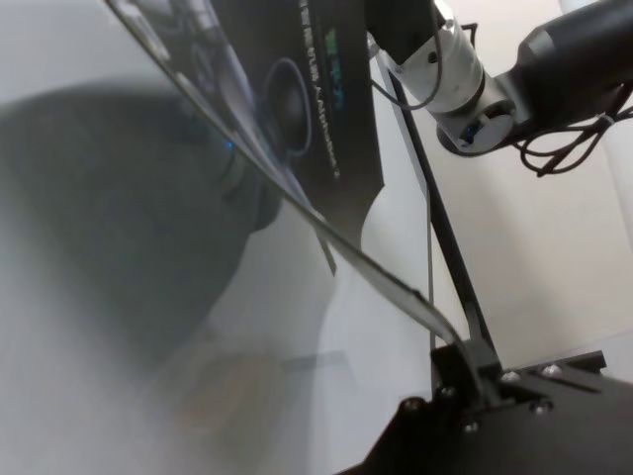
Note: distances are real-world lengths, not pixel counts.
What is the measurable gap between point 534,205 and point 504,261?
0.543 ft

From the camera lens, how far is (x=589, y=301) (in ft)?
5.252

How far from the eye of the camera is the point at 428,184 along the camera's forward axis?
1410 millimetres

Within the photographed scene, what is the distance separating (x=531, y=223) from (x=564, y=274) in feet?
0.574

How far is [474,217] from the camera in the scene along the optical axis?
5.015 feet

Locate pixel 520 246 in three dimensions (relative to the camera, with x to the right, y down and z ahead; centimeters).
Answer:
(51.3, -0.5, 155.5)

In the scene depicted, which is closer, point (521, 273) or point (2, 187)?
point (2, 187)

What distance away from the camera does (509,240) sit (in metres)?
1.550

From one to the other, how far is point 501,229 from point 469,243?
90 mm

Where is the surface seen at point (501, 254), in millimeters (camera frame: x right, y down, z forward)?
(468, 16, 1565)

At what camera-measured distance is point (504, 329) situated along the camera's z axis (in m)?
1.648

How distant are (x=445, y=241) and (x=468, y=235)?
0.107 meters

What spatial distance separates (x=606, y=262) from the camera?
1.558 metres

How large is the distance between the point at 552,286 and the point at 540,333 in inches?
5.74

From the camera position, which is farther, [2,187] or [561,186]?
[561,186]

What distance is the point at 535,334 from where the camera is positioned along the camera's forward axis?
5.416 feet

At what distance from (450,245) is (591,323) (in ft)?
1.589

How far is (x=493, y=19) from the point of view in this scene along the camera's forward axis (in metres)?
1.370

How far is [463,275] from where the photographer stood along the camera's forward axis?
59.55 inches

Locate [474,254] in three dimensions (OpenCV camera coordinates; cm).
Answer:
(39.6, 1.6, 156.5)
